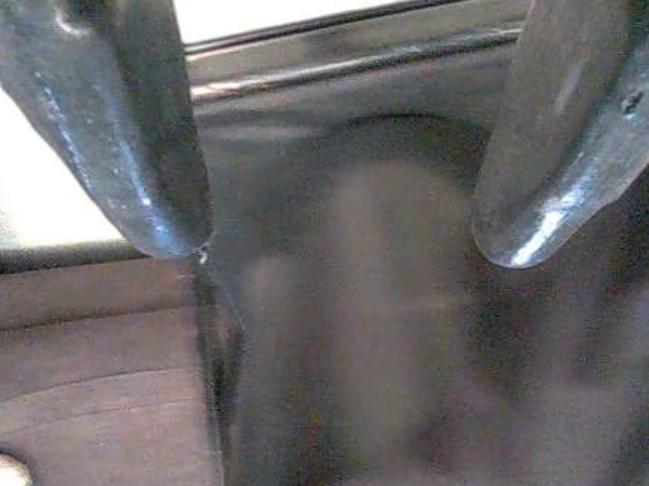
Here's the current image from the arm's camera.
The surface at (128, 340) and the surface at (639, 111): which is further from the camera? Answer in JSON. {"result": "surface at (128, 340)"}
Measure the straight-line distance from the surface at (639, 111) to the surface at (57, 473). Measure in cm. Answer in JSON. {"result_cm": 86.0}
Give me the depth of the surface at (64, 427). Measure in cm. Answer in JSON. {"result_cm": 77.4}
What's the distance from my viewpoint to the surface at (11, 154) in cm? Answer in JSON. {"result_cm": 93.3}
